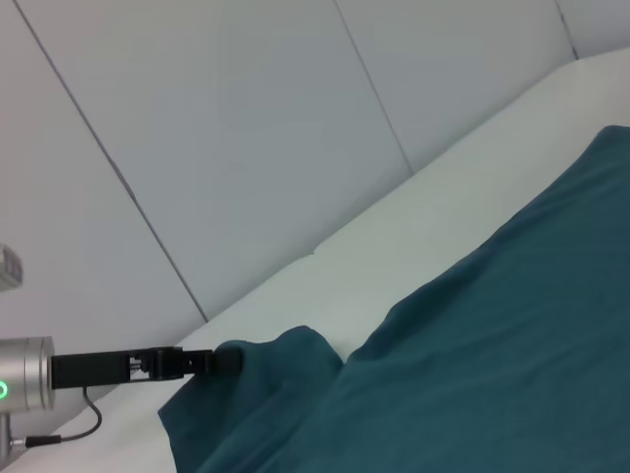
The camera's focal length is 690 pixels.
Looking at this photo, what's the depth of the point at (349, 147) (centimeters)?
99.1 centimeters.
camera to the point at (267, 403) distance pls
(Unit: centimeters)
54.4 centimeters.
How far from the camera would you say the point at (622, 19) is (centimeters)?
106.9 centimeters.
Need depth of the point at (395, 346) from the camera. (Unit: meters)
0.552 meters.
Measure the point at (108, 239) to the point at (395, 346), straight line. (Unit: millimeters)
429 millimeters.
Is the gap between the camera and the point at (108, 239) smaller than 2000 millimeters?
Yes.
